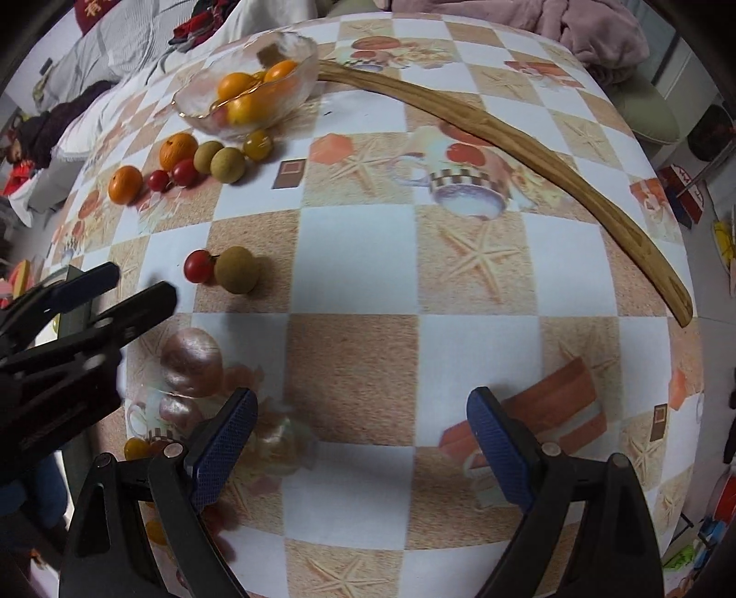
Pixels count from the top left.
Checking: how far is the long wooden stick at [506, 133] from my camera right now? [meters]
0.145 meters
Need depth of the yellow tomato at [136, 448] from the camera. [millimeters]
121 millimeters
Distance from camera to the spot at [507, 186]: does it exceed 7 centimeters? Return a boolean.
true
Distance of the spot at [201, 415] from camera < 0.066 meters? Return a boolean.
false
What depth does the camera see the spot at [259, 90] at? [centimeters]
13.0 centimeters
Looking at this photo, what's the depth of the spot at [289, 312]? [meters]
0.144 meters
